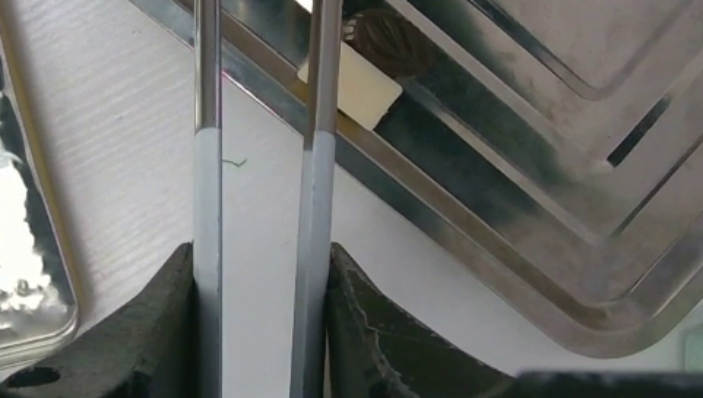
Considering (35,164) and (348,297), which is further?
(35,164)

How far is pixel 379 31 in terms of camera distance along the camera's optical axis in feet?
0.794

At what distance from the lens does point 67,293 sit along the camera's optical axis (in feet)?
0.841

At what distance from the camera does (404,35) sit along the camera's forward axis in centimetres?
24.3

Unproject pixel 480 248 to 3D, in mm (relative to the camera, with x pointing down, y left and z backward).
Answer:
(20, -52, -272)

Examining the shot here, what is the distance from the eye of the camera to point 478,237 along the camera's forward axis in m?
0.273

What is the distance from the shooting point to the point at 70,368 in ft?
0.240

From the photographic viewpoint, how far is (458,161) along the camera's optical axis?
27.0 cm

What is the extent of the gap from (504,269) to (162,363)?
0.709 feet

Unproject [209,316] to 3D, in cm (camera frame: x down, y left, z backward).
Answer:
(2.2, 2.7, -11.6)

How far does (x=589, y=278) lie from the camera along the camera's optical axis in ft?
0.946

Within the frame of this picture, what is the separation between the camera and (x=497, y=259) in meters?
0.274

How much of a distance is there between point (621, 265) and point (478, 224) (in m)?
0.067

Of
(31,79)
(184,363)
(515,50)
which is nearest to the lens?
(184,363)

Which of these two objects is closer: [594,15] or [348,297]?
[348,297]

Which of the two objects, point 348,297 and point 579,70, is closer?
point 348,297

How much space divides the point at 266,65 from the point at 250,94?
1.3cm

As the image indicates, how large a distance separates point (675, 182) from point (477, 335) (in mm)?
106

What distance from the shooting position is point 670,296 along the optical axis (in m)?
0.287

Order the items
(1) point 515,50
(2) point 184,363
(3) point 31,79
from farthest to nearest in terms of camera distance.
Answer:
(1) point 515,50, (3) point 31,79, (2) point 184,363

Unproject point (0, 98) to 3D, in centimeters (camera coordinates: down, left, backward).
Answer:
(-4.0, 14.1, -23.7)
